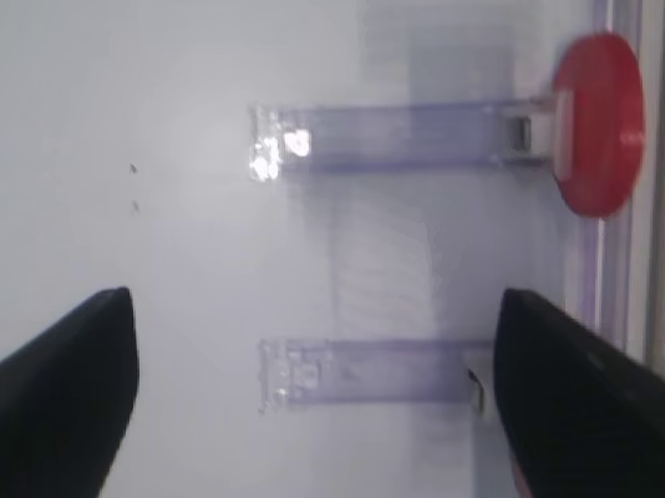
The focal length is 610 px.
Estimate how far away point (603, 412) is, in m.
0.09
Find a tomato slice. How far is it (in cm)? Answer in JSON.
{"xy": [598, 122], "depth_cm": 25.2}
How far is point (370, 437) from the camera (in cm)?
33.3
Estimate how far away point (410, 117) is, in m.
0.31
